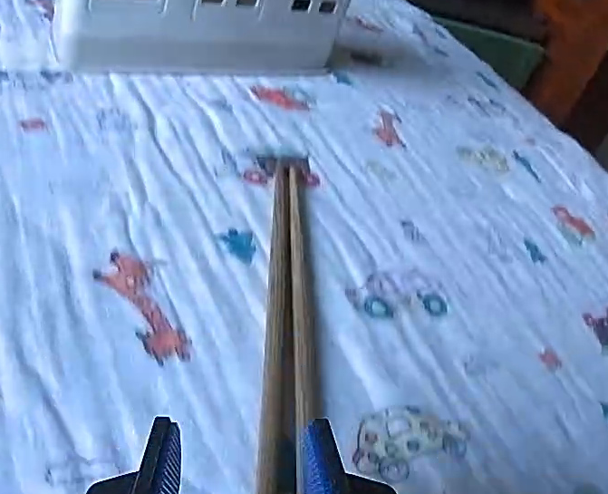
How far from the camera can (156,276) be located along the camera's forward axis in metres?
0.208

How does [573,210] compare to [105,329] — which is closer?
[105,329]

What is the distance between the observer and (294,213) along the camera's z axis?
0.254 m

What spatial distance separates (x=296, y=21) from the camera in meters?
0.345

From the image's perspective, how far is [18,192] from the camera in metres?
0.214

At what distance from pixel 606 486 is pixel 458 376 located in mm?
89

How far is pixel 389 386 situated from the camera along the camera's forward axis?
0.674ft

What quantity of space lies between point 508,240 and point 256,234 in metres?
0.156

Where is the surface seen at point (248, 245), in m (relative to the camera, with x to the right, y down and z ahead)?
(-0.023, -0.001, 0.235)

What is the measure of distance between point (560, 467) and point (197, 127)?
9.38 inches

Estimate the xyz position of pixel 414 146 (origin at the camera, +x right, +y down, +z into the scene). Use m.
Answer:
(0.071, -0.064, 0.349)

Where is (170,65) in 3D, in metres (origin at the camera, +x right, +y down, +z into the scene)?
(-0.079, -0.112, 0.324)

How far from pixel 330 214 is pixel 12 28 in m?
0.248

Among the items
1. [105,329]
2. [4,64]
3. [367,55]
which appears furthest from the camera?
[367,55]

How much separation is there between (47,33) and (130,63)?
0.241 ft

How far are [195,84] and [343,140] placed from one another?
0.313ft

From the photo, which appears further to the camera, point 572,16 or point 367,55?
point 572,16

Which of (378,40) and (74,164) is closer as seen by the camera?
(74,164)

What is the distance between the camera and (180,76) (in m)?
0.328

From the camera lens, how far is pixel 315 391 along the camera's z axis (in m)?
0.194

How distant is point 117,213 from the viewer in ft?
0.735

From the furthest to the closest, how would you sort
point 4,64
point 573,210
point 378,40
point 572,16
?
point 572,16
point 378,40
point 573,210
point 4,64

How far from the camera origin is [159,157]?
10.14 inches
